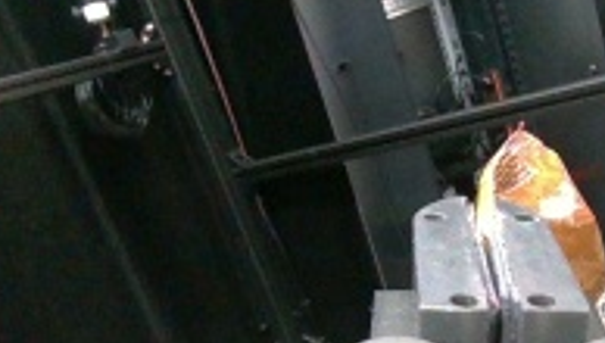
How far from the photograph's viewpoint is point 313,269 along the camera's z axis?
1.62m

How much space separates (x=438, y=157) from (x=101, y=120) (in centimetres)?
95.2

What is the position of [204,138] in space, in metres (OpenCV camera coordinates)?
(-0.202, -0.067, 1.520)

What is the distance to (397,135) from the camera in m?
1.28

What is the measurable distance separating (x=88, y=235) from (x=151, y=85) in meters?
0.35

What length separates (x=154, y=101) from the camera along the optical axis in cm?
153.9

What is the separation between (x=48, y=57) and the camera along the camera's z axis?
53.80 inches

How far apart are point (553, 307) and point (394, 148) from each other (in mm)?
1234

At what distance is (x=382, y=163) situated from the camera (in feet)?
5.09

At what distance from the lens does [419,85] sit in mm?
2109

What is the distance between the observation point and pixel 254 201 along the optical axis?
159.1cm

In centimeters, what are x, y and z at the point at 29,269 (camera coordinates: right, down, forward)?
(-48.2, 18.1, 130.2)

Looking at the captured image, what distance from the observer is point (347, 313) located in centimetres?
161.1

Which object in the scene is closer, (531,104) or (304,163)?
(531,104)

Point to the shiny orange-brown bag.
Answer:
(544,210)

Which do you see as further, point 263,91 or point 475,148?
point 475,148

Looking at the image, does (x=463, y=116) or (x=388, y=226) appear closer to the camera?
(x=463, y=116)

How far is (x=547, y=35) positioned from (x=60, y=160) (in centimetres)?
114.4
